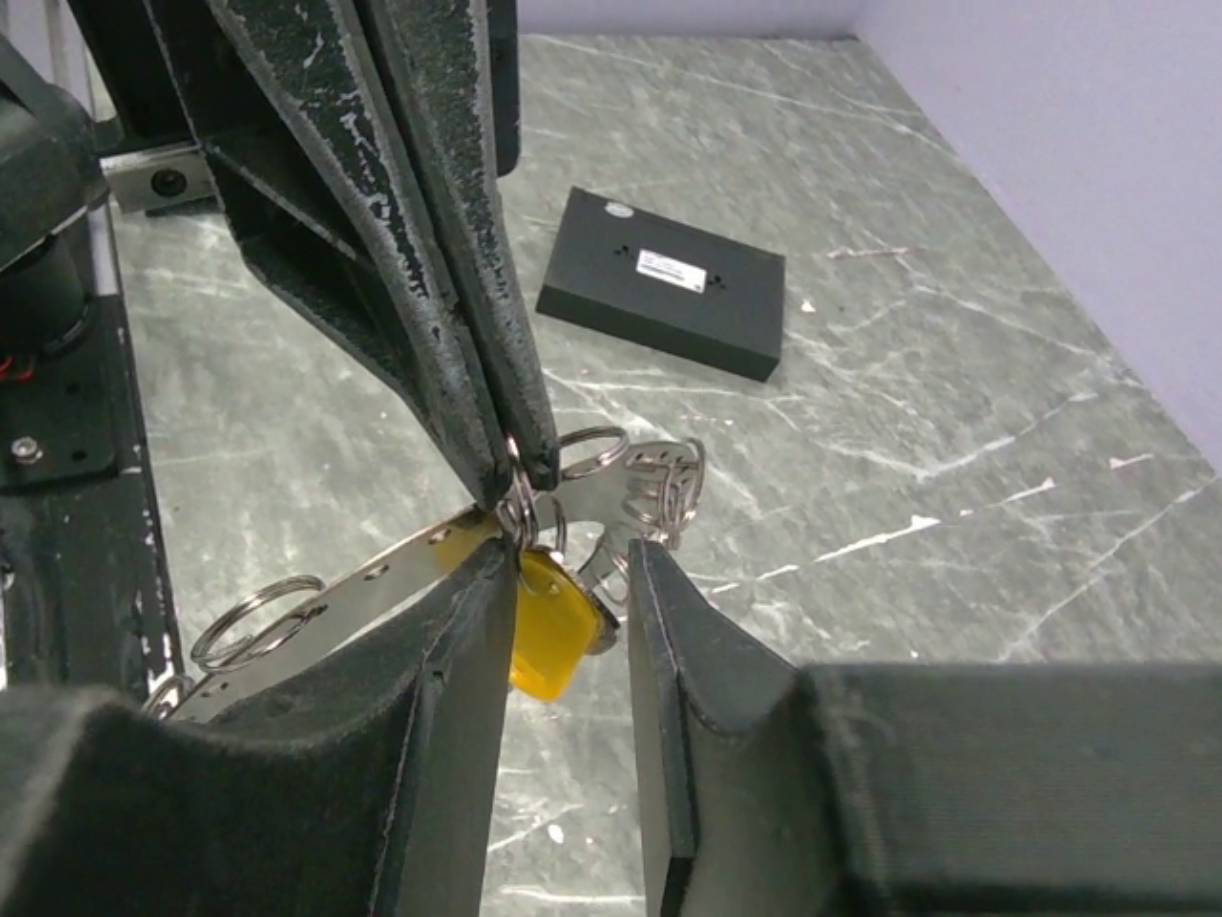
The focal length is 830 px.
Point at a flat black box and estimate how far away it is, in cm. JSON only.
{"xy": [663, 281], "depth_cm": 54.0}
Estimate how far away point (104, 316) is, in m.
0.442
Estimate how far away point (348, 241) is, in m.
0.124
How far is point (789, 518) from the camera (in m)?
0.495
